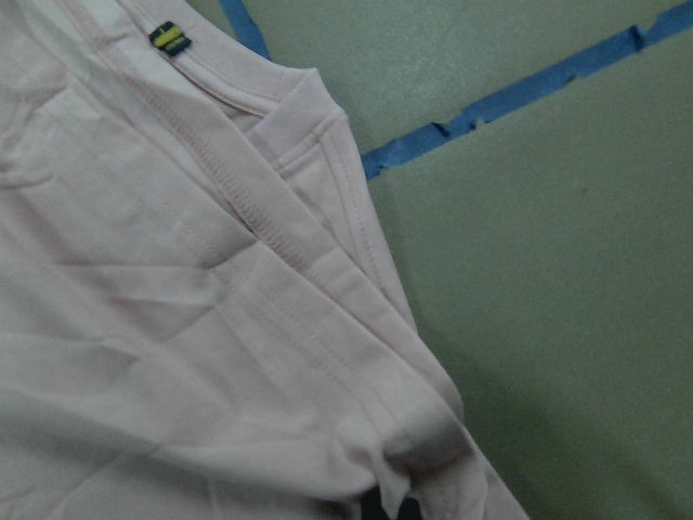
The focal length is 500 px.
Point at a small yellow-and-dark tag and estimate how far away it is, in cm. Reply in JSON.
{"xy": [167, 37], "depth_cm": 20.4}
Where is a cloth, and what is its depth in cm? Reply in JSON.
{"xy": [214, 358], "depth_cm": 17.1}
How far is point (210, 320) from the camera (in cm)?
17.4
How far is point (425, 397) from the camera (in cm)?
14.9
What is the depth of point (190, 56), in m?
0.201
